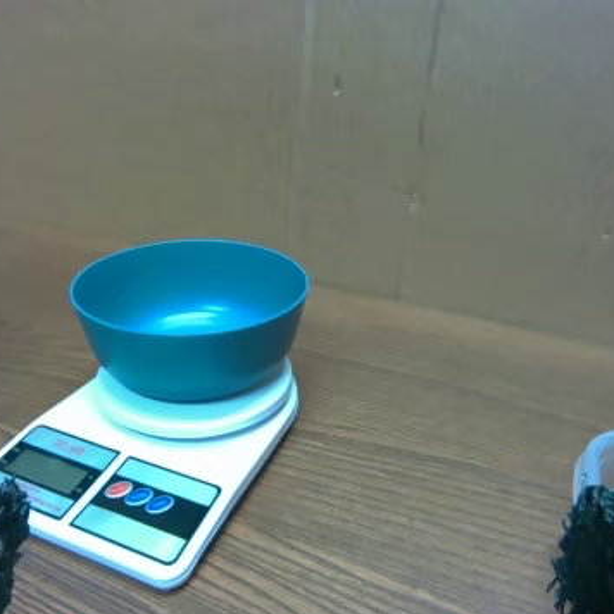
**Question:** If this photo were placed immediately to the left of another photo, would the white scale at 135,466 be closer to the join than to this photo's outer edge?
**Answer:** no

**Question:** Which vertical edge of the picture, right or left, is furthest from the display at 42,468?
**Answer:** right

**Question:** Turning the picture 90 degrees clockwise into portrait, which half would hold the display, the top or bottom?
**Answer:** top

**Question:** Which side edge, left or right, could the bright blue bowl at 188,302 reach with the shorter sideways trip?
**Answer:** left

